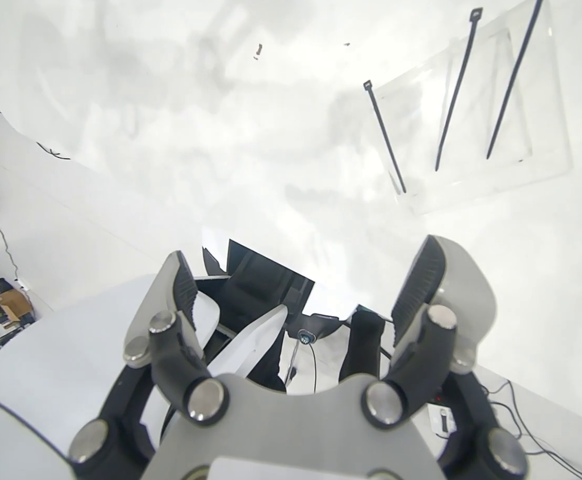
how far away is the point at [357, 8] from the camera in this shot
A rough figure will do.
16 cm.
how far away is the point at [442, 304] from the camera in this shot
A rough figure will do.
7 cm.
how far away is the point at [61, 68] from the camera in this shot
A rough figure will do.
29 cm.
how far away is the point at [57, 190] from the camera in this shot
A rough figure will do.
178 cm.
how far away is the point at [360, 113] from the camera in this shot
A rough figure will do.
19 cm.
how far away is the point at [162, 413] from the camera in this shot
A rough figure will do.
24 cm.
